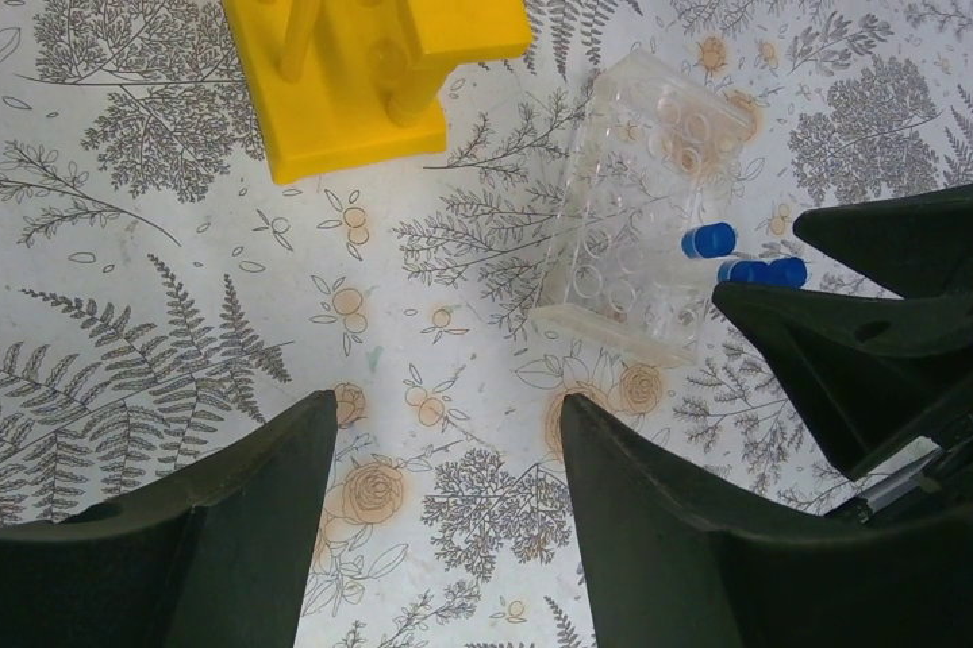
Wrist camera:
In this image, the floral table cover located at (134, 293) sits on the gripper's left.
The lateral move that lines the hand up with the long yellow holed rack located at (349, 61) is 4.3 centimeters to the left.
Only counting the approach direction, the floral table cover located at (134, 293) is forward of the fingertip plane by 7.0 centimeters.
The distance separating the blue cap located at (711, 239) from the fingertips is 12.4 centimeters.
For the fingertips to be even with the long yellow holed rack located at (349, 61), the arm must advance 15.8 centimeters.
